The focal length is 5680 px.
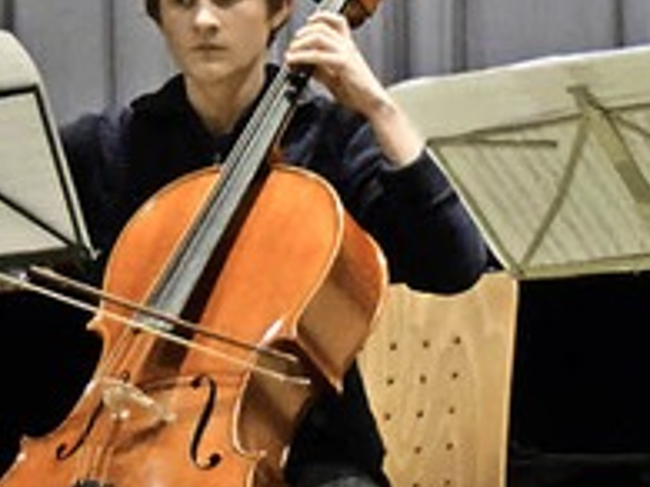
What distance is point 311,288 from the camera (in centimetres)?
637

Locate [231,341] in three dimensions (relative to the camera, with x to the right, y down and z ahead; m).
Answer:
(-0.10, 0.11, 6.30)

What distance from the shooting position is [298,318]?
20.7 feet

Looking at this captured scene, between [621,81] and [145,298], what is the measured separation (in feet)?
4.39

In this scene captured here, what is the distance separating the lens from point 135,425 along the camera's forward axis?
6329mm

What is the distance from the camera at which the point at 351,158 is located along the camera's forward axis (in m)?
7.21

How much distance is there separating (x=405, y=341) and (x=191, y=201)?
1053 mm

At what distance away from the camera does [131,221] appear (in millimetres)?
6974

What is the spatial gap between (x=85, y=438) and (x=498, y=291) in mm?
1440

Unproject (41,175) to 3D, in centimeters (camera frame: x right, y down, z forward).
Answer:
(-31, -8, 628)

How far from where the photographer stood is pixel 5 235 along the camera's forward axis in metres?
6.33

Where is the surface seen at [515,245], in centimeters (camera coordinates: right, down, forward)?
(20, 0, 589)

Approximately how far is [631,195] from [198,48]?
1.67 meters

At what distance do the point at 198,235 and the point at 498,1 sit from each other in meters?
3.64

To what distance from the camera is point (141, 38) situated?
10453 millimetres

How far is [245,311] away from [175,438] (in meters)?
0.26

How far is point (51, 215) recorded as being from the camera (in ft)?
20.6

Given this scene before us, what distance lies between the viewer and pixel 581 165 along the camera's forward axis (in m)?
5.68
